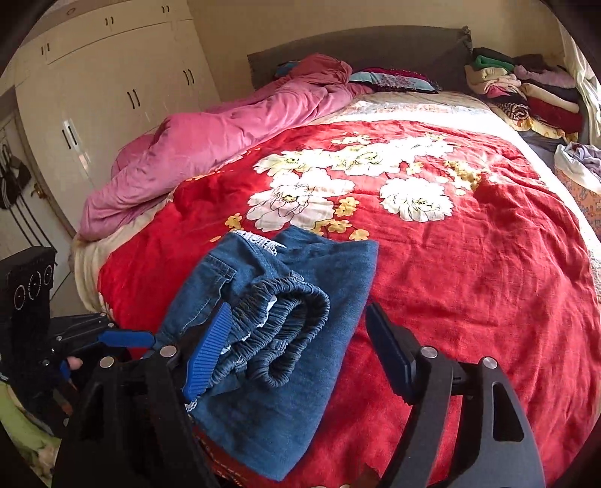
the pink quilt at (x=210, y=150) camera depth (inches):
23.3
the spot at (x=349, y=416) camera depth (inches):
5.3
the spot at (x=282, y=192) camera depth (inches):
15.0
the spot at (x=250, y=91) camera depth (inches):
88.5
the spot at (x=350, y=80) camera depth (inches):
49.3
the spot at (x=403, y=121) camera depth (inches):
22.6
